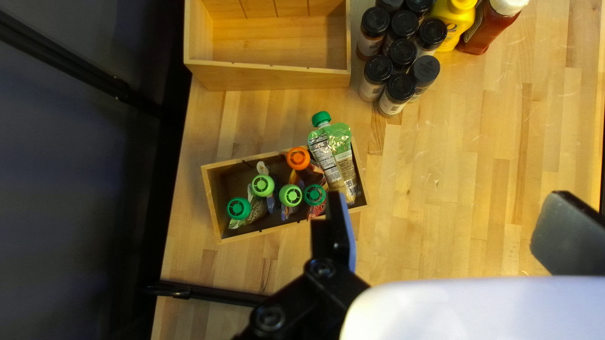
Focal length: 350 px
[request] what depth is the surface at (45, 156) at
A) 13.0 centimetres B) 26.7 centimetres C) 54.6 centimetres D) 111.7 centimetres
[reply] C
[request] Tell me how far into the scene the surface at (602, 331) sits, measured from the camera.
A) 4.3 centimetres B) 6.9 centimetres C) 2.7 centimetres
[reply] B
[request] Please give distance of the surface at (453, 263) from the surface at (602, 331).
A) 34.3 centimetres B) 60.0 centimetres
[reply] B
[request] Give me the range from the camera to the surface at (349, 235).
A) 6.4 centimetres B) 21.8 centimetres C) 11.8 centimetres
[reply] C
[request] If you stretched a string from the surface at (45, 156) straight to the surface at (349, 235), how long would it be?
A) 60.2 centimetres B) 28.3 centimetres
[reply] A
